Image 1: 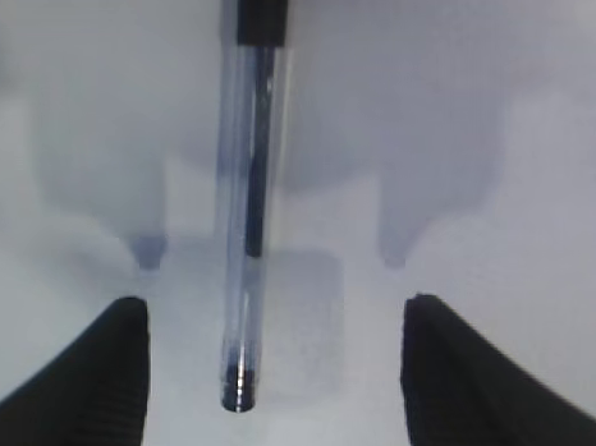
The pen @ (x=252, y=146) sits 0.04 m from the gripper's fingertips.
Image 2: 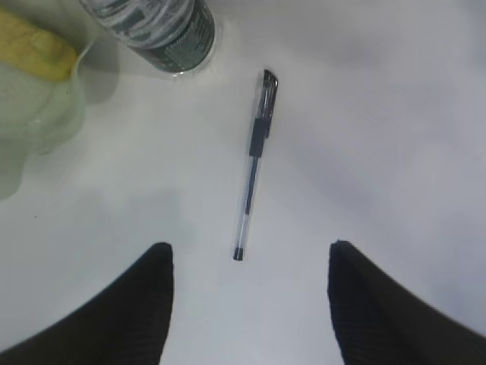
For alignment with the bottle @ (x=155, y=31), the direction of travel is left.
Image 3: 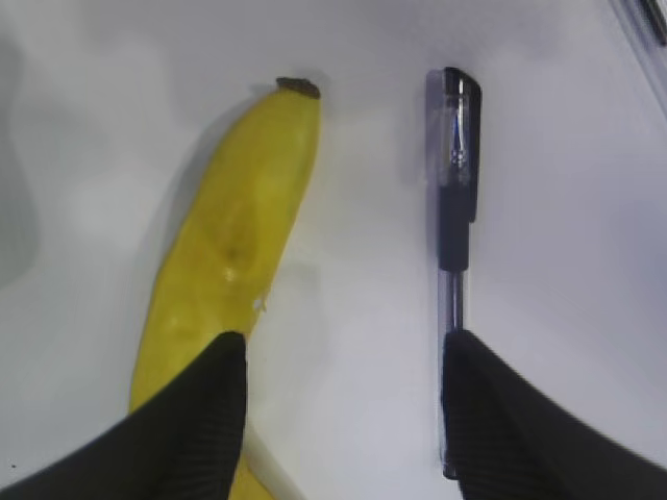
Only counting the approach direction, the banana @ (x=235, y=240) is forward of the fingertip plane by 0.04 m.
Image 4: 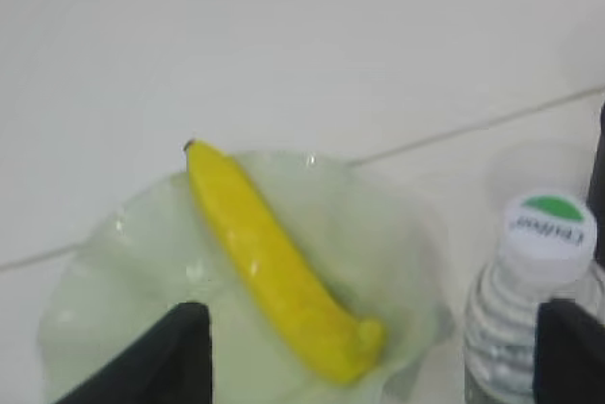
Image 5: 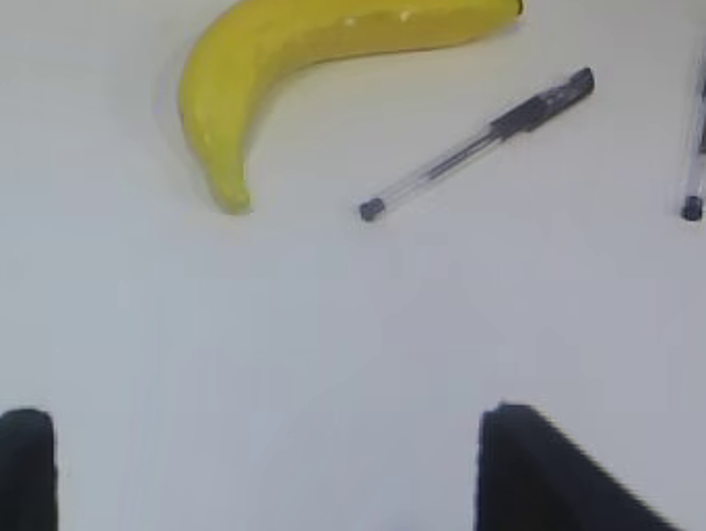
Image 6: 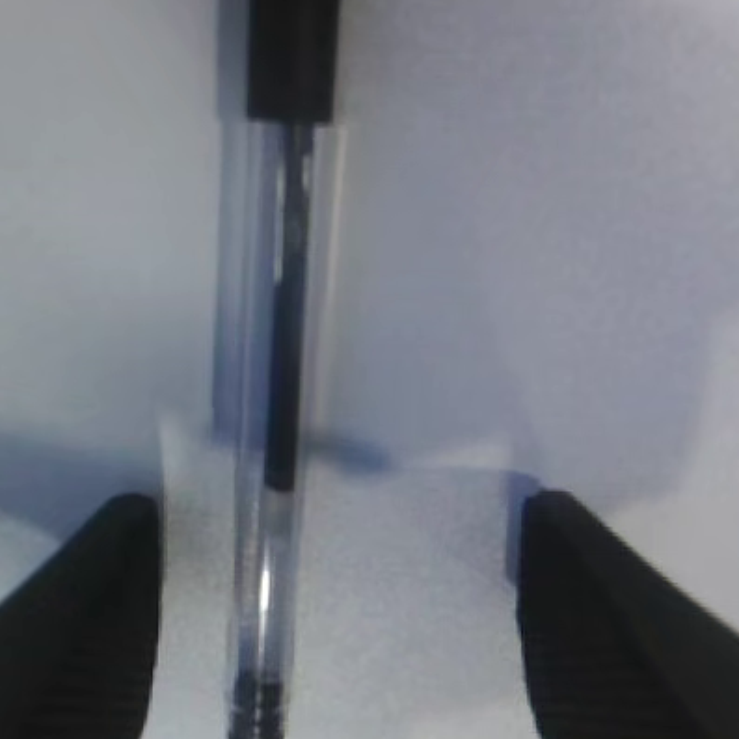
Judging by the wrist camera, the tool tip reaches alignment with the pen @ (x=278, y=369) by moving up.
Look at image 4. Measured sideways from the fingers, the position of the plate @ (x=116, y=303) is 0.15 m left.
